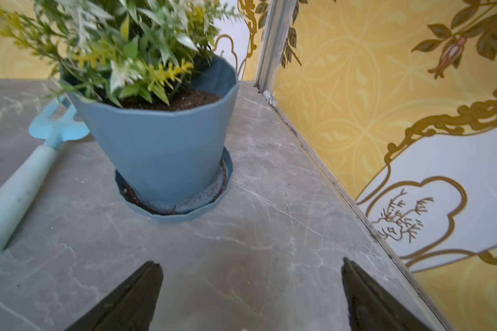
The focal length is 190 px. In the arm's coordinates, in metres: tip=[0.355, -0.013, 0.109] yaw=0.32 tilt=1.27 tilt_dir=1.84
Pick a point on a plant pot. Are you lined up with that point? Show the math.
Plant pot: at (164, 149)
Going straight down, the gripper lands at: (226, 316)
Offset right in the image: about -0.066 m
Offset up in the image: about 0.080 m
Image right, in the arm's axes = (cos(yaw), sin(yaw)) = (cos(0.32), sin(0.32)) = (0.949, 0.315)
Image up, in the arm's axes = (-sin(yaw), cos(yaw)) = (-0.315, 0.949)
Move = offset right * image right + offset up * image up = -0.066 * (0.949, 0.315) + 0.080 * (-0.315, 0.949) = (-0.088, 0.055) m
Target = tip + move = (0.355, -0.013) + (-0.088, 0.055) = (0.267, 0.042) m
Distance to move = sqrt((-0.088)^2 + 0.055^2) = 0.104 m
Lined up (within 0.02 m)? 0.104 >= 0.02, so no
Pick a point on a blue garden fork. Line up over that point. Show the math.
Blue garden fork: at (56, 131)
Going straight down, the gripper lands at: (226, 316)
Offset right in the image: about -0.223 m
Offset up in the image: about 0.153 m
Image right, in the arm's axes = (cos(yaw), sin(yaw)) = (cos(0.32), sin(0.32)) = (0.949, 0.315)
Image up, in the arm's axes = (-sin(yaw), cos(yaw)) = (-0.315, 0.949)
Move = offset right * image right + offset up * image up = -0.223 * (0.949, 0.315) + 0.153 * (-0.315, 0.949) = (-0.260, 0.075) m
Target = tip + move = (0.355, -0.013) + (-0.260, 0.075) = (0.095, 0.062) m
Distance to move = sqrt((-0.260)^2 + 0.075^2) = 0.271 m
Lined up before the move (within 0.02 m)? 0.271 >= 0.02, so no
